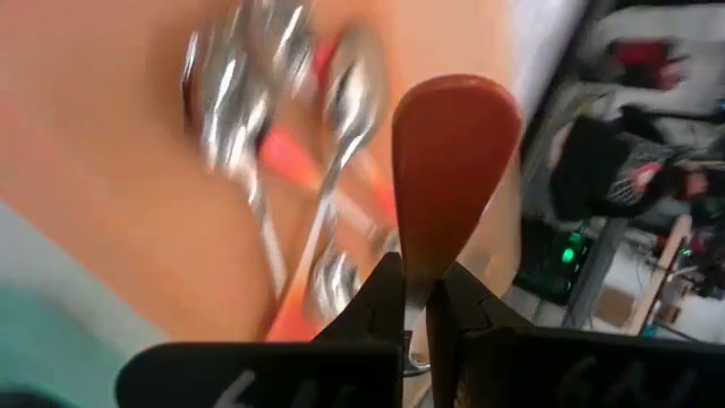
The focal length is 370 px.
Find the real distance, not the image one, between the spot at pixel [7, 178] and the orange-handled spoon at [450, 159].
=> Close to 15 centimetres.
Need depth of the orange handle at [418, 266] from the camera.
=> Estimated at 8 centimetres.
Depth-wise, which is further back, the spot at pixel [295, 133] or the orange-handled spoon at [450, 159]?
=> The spot at pixel [295, 133] is the more distant one.
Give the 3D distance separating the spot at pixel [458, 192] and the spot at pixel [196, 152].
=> About 14 centimetres, straight-line.
